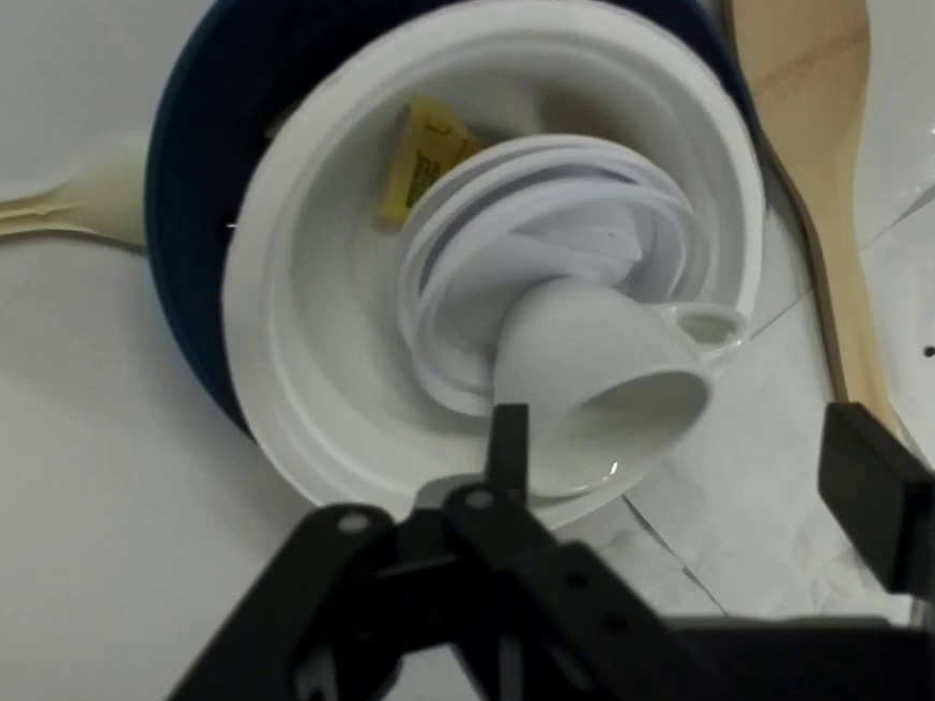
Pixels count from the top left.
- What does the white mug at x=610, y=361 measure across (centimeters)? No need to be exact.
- roughly 6 cm
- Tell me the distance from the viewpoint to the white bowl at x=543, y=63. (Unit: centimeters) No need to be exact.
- roughly 20 cm
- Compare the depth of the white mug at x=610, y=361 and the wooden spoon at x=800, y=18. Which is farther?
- the wooden spoon
